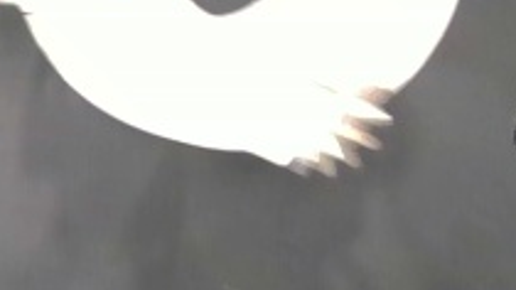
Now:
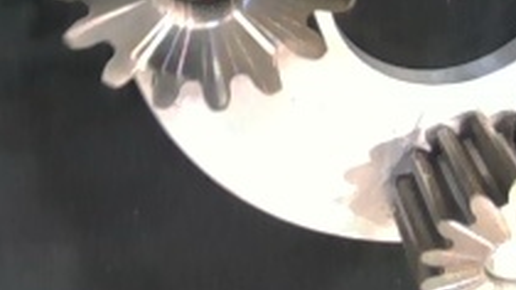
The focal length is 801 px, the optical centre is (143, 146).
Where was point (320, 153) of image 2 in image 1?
[198, 91]
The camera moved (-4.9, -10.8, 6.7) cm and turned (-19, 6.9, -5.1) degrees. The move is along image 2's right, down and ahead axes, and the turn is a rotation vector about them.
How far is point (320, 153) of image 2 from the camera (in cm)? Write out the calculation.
Match in image 1: (198, 91)
Lens distortion: small
With the camera's turn undone = (198, 91) rotated by (19, -6.9, 5.1) degrees = (119, -191)
Shift in y = -191 - 153 = -344 px
Pixels from centre = -191 - 146 = -337 px
Depth = (focal length · move down - pixels from centre · move ahead) / shift = (801 · (-10.8) - (-337) · 6.7) / (-344) = (-8650.8 - (-2257.9)) / (-344) = -6392.9 / (-344) = 18.6 cm
